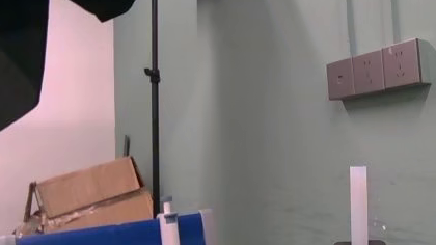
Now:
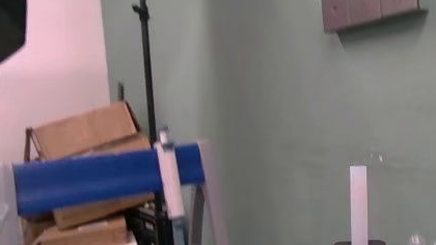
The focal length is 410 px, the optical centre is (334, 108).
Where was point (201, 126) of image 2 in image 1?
[205, 186]
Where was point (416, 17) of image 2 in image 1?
[419, 89]
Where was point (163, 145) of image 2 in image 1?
[166, 216]
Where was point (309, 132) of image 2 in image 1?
[313, 197]
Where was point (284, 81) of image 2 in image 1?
[289, 145]
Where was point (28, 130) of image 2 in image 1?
[32, 184]
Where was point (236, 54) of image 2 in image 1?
[242, 115]
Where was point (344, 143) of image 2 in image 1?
[347, 211]
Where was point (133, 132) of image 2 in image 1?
[136, 188]
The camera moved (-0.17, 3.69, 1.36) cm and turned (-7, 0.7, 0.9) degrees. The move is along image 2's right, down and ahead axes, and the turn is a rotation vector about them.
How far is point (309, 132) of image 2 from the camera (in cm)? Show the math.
In image 1: (313, 197)
Lens distortion: small
Corrected for the turn = (313, 197) rotated by (7, -0.7, -0.9) degrees = (309, 146)
Parallax in y = 146 - 132 = 14 px
Pixels from centre = 146 - 108 = 38 px
Depth = (focal length * move down - pixels from centre * move ahead) / parallax = (410 * 3.69 - 38 * 1.36) / 14 = (1512.9 - 51.68) / 14 = 1461.22 / 14 = 104.4 cm
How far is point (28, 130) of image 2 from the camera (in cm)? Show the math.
In image 1: (32, 184)
Lens distortion: small
Corrected for the turn = (32, 184) rotated by (7, -0.7, -0.9) degrees = (30, 138)
Parallax in y = 138 - 130 = 8 px, too small to triangulate
Depth ~ 157.1 cm
